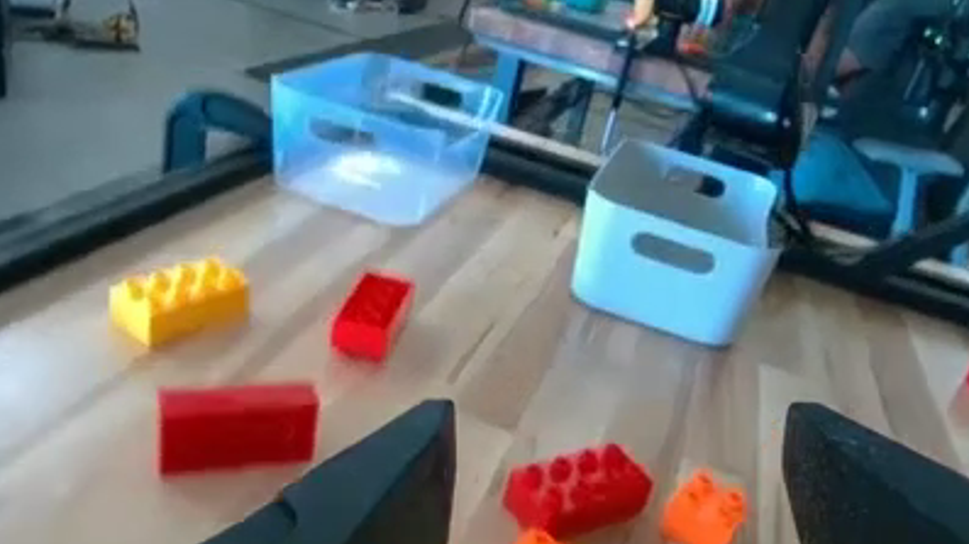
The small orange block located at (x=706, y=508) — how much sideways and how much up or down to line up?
5.6 centimeters to the right, 15.8 centimeters down

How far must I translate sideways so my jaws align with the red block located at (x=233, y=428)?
14.8 centimeters to the left

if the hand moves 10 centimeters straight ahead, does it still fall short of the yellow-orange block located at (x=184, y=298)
yes

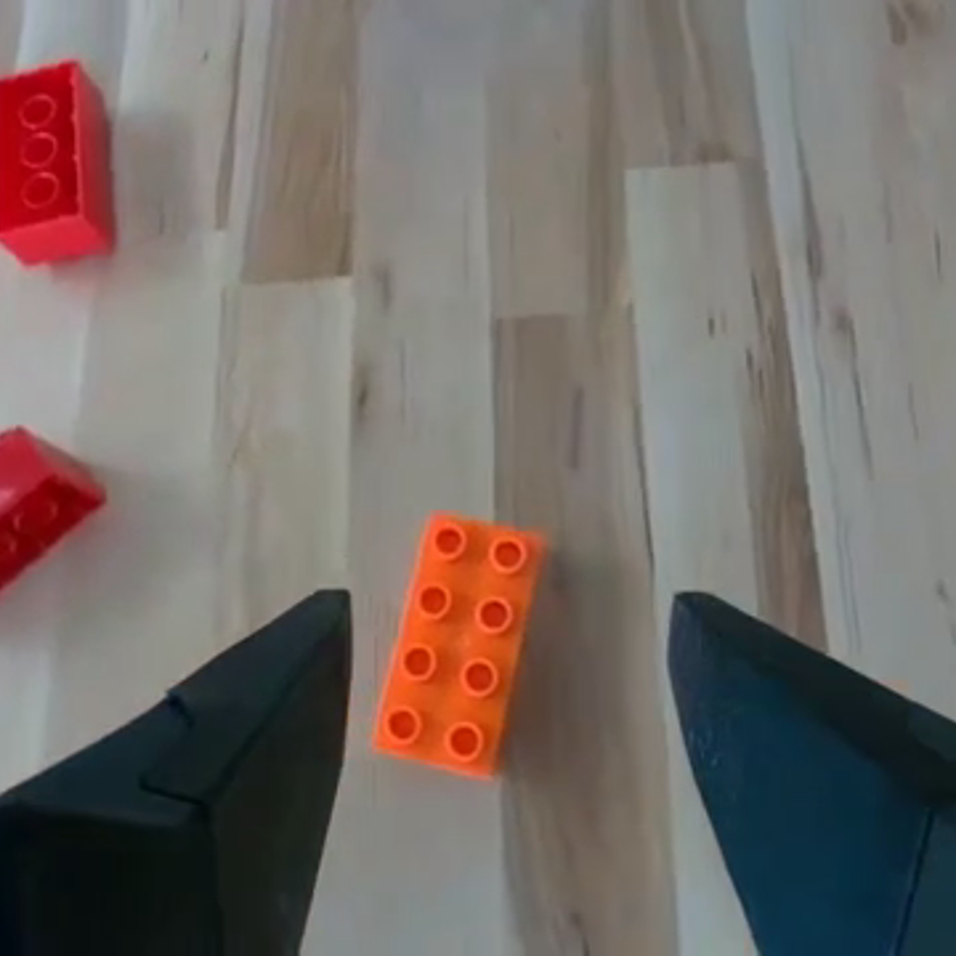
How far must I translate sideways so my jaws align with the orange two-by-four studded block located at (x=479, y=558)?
0.2 centimeters to the left

